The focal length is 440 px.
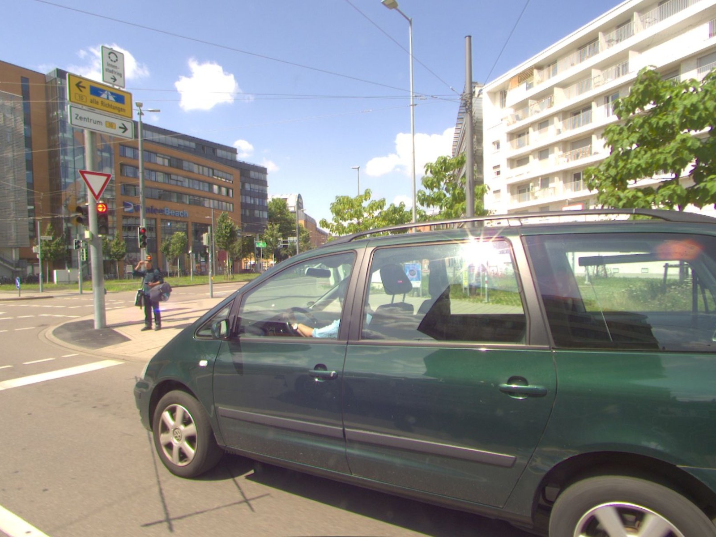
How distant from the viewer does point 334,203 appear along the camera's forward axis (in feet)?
91.5

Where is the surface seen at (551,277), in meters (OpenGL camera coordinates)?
(0.90, -0.04, -2.10)

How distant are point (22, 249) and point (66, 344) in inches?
2594

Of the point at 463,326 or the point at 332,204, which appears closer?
the point at 463,326

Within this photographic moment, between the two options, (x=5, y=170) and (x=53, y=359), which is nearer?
(x=53, y=359)

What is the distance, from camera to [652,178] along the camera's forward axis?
37.5 ft

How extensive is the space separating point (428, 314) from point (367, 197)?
25.5m

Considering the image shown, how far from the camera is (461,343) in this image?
3.75 metres

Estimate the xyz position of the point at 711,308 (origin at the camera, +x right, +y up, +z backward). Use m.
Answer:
(2.20, -0.24, -2.85)

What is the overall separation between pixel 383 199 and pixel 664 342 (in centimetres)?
2504

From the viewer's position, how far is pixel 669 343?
298 cm

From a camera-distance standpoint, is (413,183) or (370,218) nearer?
(413,183)

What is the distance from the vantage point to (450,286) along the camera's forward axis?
3154mm

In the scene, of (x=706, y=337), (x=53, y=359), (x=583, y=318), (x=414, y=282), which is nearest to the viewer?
(x=583, y=318)

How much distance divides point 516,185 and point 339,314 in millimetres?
49799

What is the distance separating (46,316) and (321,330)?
1566 cm

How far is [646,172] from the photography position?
10793mm

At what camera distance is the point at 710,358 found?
9.29 feet

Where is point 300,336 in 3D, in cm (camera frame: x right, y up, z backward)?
(-46, -52, -346)

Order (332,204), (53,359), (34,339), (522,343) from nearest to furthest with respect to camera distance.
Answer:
(522,343) < (53,359) < (34,339) < (332,204)

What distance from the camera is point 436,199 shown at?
62.2ft

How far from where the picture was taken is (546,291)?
209 centimetres

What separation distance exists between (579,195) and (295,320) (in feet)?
143
